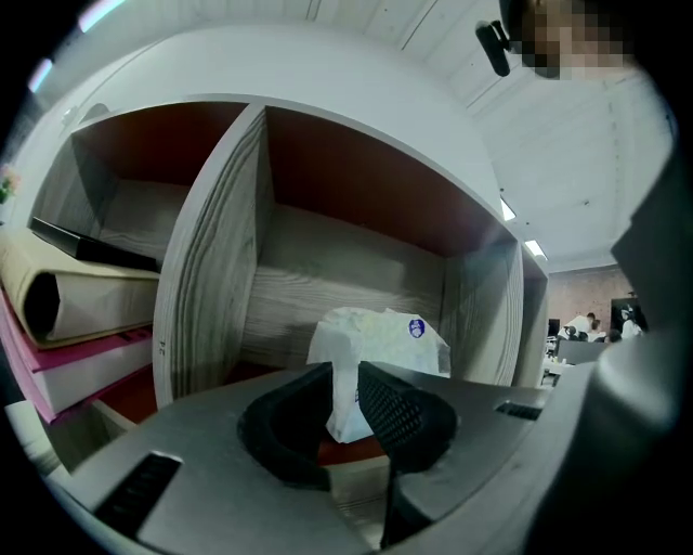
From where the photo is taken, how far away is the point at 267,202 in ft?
0.526

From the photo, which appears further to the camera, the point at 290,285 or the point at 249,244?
the point at 290,285

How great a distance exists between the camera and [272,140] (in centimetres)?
9.8

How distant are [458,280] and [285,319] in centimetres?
27.2

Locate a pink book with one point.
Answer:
(92, 374)

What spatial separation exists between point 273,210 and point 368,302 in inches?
6.93

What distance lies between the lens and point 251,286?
0.177 m

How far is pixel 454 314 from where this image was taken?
0.785ft

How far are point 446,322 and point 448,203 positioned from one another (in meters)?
0.200

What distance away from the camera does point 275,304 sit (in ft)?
0.605

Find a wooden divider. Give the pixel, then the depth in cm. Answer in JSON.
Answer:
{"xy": [211, 271], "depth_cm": 8.0}

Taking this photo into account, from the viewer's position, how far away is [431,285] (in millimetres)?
262

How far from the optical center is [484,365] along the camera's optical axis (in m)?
0.167

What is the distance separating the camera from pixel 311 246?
20.5 centimetres

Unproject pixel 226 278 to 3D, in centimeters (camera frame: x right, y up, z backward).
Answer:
(-8.8, 0.0, -10.4)

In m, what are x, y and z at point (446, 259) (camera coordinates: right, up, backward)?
(0.184, 0.033, -0.275)

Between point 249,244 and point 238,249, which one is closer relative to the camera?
point 238,249

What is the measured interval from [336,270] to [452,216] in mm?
154
